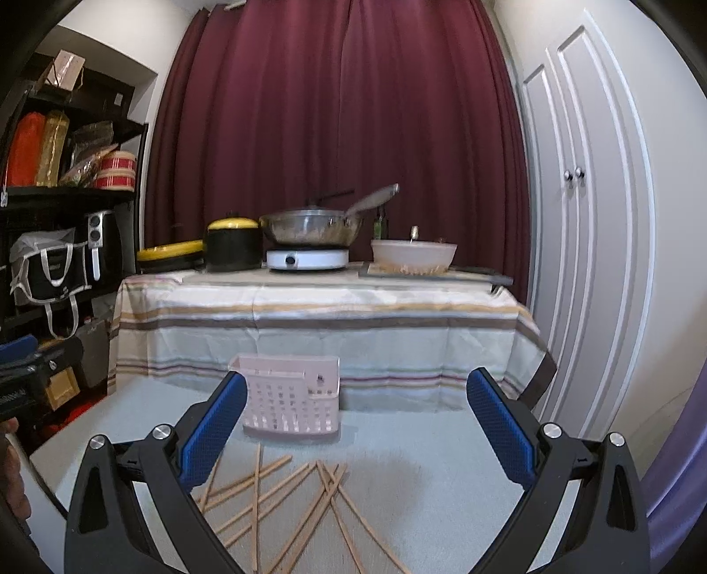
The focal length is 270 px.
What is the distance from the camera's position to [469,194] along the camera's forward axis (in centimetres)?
99.9

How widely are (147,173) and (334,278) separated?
1.14 meters

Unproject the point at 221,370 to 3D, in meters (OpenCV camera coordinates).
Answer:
(-0.364, 0.197, 0.650)

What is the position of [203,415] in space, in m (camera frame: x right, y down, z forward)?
(-0.052, 0.040, 0.075)

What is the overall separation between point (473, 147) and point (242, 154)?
1016 mm

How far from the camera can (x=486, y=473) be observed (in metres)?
0.33

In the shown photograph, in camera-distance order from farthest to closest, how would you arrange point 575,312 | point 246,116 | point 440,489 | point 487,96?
1. point 246,116
2. point 487,96
3. point 575,312
4. point 440,489

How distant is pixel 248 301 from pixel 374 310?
0.30m

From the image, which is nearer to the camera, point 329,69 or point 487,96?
point 487,96

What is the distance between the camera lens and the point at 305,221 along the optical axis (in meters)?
0.67

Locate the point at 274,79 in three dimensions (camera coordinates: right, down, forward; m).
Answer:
(-0.387, -1.035, 0.925)

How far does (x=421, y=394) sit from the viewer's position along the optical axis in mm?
610

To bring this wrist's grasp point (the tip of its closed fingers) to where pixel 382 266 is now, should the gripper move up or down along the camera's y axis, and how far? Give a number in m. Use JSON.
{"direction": "up", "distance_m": 0.120}

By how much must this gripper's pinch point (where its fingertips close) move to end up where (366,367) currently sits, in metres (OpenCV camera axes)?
(0.025, 0.123, 0.481)

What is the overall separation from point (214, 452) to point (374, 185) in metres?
1.08

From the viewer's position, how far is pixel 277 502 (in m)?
0.29

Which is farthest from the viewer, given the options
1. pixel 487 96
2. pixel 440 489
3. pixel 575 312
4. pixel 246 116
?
pixel 246 116

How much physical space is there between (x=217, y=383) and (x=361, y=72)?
4.320 feet

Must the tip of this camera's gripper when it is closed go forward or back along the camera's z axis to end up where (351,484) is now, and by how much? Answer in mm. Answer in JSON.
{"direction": "forward", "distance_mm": 207}

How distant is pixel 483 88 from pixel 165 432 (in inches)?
49.92

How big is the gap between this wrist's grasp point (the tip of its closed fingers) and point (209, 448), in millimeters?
78

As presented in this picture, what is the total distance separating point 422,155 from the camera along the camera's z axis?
99.2 centimetres

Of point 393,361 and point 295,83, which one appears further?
point 295,83

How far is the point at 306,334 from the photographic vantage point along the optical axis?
60.5 cm

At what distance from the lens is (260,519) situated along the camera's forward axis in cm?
25.2

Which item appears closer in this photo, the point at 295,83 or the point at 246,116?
the point at 295,83

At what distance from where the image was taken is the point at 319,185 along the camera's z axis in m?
1.08
